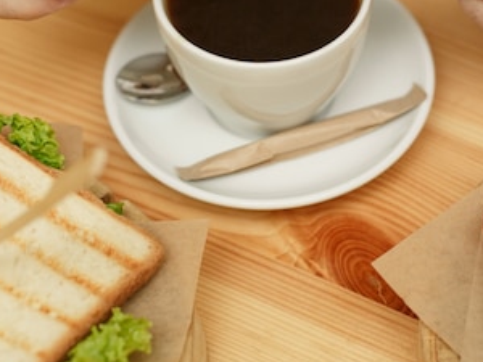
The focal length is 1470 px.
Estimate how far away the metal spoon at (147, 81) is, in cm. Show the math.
Opposite edges: (116, 86), (187, 86)
Real span across the line of sight ≈ 3.2 cm
Apparent span = 187 − 116 = 71 px
Depth = focal length × real span / apparent span = 1470 × 3.2 / 71 = 66.3 cm
